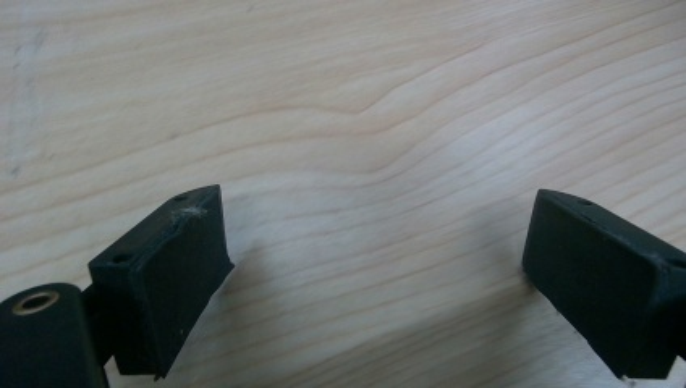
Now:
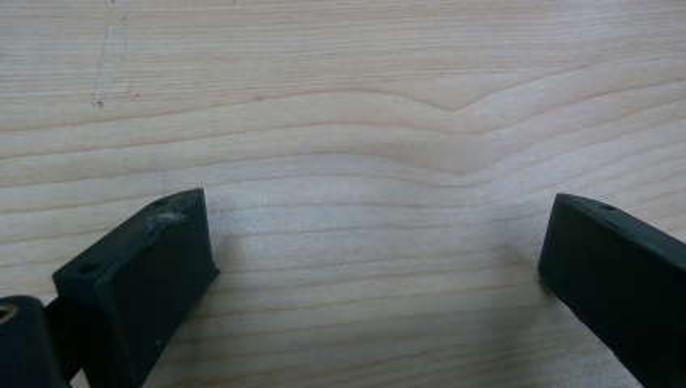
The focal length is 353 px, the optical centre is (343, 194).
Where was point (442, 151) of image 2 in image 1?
[352, 154]
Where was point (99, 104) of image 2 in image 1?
[16, 170]
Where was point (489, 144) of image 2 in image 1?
[395, 139]
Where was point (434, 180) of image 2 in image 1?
[347, 183]
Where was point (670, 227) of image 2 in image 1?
[566, 185]
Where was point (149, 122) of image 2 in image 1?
[69, 179]
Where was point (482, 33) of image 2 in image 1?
[379, 33]
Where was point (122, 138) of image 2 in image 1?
[43, 200]
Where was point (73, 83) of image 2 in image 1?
out of view
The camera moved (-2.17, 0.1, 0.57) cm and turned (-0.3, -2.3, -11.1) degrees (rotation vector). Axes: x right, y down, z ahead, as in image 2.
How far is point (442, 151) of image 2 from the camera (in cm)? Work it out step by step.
Match in image 1: (352, 154)
Lens distortion: small
With the camera's turn undone = (352, 154) rotated by (0.3, 2.3, 11.1) degrees = (374, 156)
Parallax in x = 374 - 442 = -68 px
Pixels from centre = 374 - 343 = 31 px
Depth = (focal length * move right - pixels from centre * move ahead) / parallax = (353 * (-2.17) - 31 * 0.57) / (-68) = (-766.01 - 17.67) / (-68) = -783.68 / (-68) = 11.5 cm
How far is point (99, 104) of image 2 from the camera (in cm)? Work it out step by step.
Match in image 1: (16, 170)
Lens distortion: small
With the camera's turn undone = (16, 170) rotated by (0.3, 2.3, 11.1) degrees = (51, 110)
Parallax in x = 51 - 99 = -48 px
Pixels from centre = 51 - 343 = -292 px
Depth = (focal length * move right - pixels from centre * move ahead) / parallax = (353 * (-2.17) - (-292) * 0.57) / (-48) = (-766.01 - (-166.44)) / (-48) = -599.57 / (-48) = 12.5 cm
